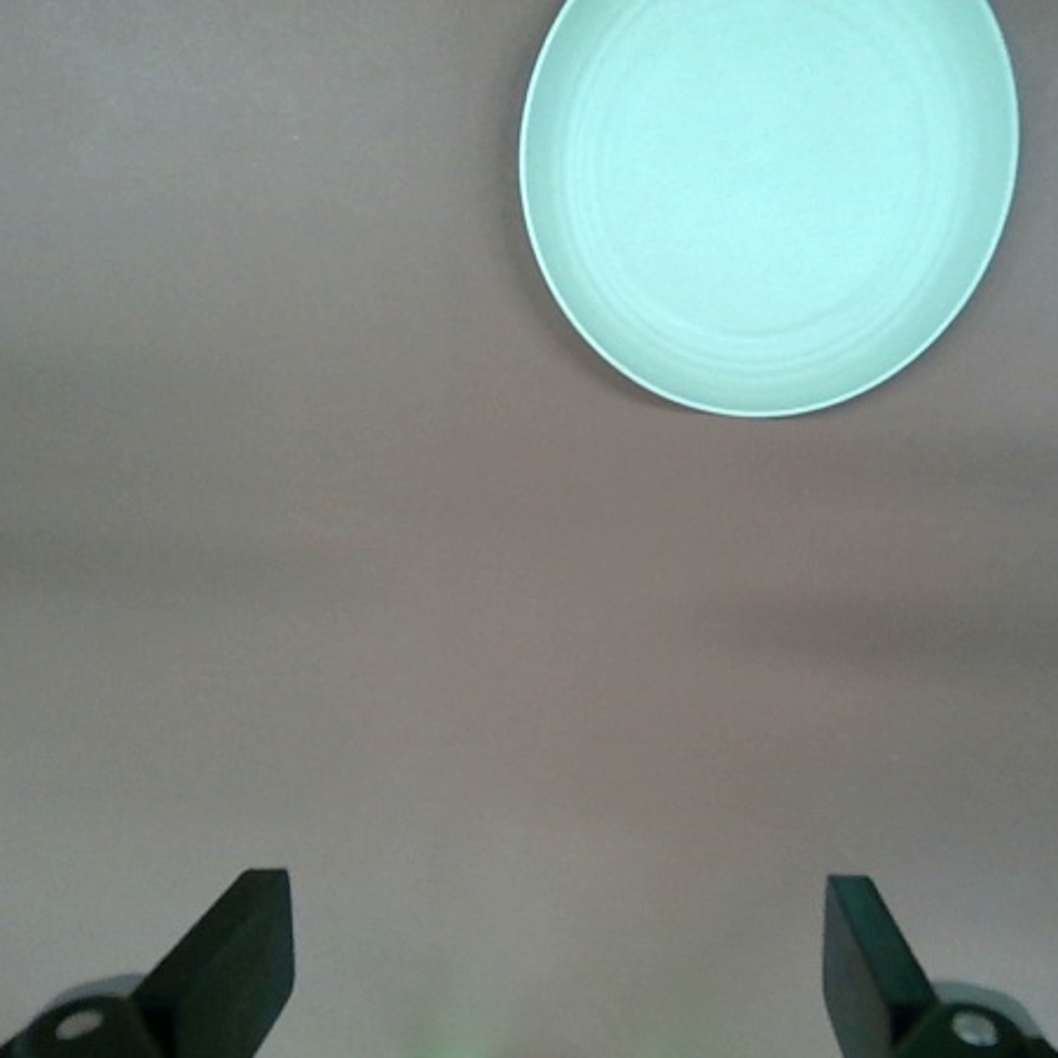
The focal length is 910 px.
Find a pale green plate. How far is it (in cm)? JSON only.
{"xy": [773, 202], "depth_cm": 43.4}
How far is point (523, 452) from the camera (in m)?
0.483
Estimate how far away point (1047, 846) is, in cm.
56.1
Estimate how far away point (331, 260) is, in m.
0.452
